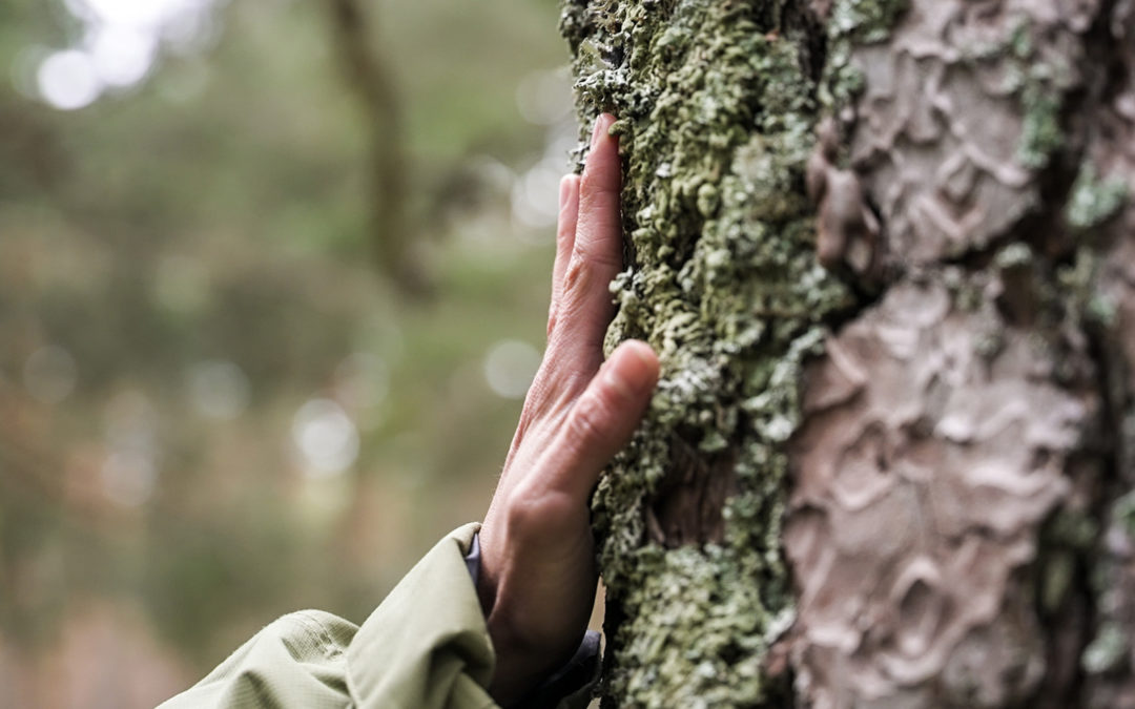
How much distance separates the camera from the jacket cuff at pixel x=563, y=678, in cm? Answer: About 97.5 centimeters.
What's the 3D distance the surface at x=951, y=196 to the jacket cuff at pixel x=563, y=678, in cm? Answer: About 40.8 centimeters.
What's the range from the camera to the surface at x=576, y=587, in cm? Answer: About 93.7 centimeters.
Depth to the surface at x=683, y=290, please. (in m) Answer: About 0.895 meters.
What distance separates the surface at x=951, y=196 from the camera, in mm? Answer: About 765 millimeters.
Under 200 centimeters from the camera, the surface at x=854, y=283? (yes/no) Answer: Yes.
